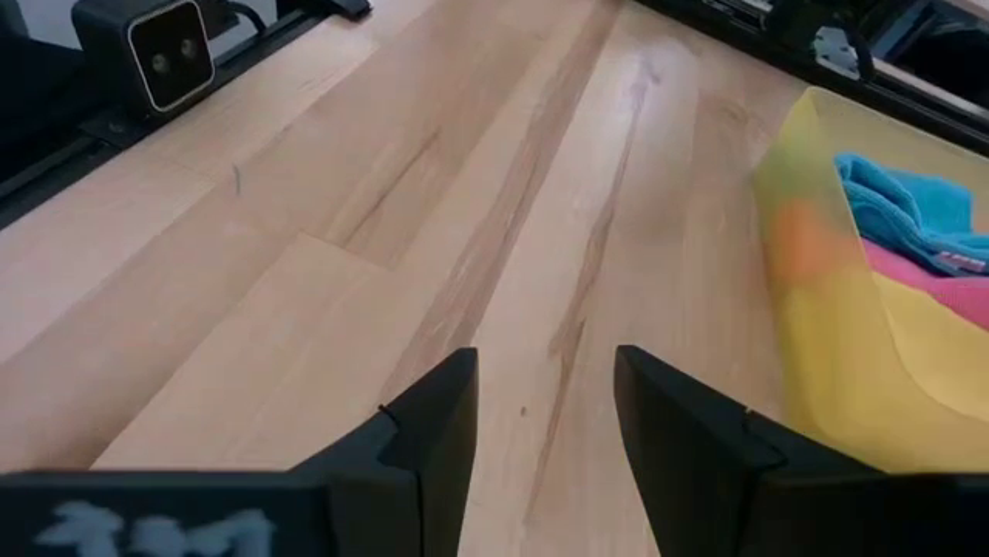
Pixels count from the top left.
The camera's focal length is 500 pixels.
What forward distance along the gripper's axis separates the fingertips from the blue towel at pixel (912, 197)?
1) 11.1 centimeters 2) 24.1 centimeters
2
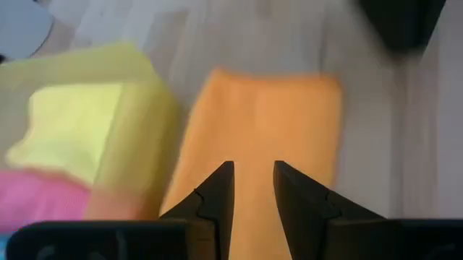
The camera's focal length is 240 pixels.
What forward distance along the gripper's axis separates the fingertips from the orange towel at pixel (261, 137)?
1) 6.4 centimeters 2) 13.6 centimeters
1
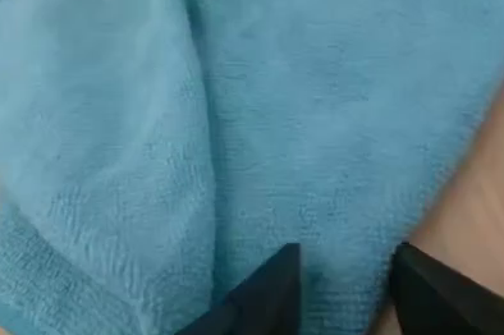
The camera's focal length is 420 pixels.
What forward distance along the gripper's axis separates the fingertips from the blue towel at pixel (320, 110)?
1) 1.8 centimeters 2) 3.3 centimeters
2
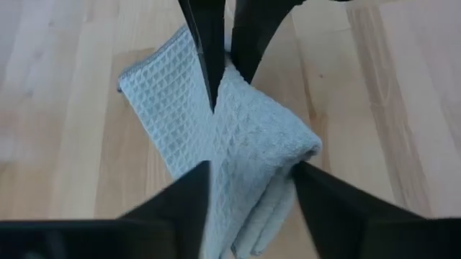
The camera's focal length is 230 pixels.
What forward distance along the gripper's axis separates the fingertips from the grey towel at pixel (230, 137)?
1.4 centimeters
